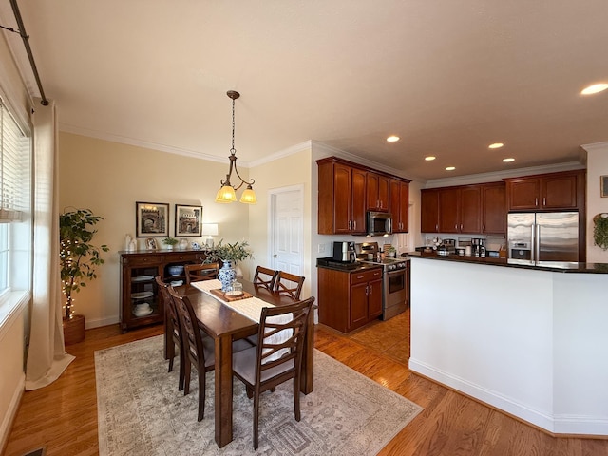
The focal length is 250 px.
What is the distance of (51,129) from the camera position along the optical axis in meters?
2.38

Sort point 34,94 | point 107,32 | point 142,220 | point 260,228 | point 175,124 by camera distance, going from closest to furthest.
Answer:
point 107,32, point 34,94, point 175,124, point 142,220, point 260,228

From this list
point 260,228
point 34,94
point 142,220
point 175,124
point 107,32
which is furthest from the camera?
point 260,228

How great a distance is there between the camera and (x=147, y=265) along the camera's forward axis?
3465mm

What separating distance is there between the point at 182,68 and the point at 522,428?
12.4ft

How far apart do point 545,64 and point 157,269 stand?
472 cm

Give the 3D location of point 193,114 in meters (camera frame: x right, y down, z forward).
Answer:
(-1.27, -1.30, 2.85)

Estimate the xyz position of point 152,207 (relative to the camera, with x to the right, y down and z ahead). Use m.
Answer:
(-2.37, -0.32, 3.90)

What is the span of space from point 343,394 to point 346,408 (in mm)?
158

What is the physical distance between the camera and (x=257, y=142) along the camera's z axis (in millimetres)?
3727

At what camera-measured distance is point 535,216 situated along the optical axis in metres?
4.37

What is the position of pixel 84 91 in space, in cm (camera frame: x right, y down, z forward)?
(-212, -131, 240)

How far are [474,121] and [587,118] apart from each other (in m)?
1.15

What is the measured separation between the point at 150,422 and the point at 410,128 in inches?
152

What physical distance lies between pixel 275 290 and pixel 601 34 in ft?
10.4

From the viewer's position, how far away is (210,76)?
212 cm

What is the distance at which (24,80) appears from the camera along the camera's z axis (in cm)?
213

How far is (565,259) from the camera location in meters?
4.06

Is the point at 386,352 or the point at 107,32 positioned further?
the point at 386,352

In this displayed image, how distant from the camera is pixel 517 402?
1943 mm

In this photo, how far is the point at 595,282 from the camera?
174 cm

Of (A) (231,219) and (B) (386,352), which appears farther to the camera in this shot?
(A) (231,219)
